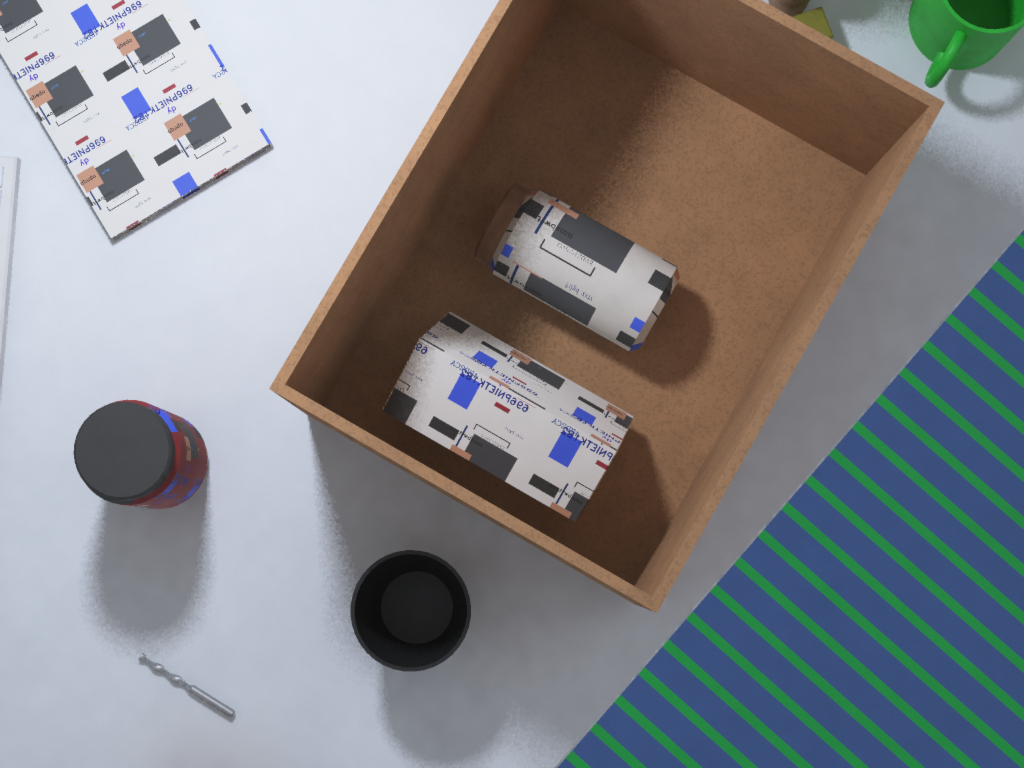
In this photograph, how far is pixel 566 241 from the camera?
1.331 m

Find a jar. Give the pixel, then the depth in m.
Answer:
(576, 265), 1.329 m

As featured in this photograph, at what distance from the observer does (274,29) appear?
4.683 feet

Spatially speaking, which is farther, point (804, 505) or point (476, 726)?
point (804, 505)

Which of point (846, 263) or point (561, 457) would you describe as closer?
point (846, 263)

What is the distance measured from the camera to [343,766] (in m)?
1.369

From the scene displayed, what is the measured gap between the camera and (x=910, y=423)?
213.6 cm

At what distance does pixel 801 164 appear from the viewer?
1413 mm

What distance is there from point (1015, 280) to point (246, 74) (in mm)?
1116

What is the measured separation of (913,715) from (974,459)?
31.8cm

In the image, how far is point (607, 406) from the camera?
4.455ft

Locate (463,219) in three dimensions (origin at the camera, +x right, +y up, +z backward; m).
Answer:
(-0.039, 0.132, -1.409)

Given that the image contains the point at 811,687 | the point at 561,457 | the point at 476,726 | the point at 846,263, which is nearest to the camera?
the point at 846,263

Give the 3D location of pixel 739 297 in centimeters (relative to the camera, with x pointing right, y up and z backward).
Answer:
(18.2, 6.9, -140.2)

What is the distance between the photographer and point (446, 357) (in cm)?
128.5

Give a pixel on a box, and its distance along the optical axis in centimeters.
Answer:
(508, 414), 128.7 centimeters

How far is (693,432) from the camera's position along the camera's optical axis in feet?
4.565

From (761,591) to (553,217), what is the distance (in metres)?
0.907

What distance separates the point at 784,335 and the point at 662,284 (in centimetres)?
10.0
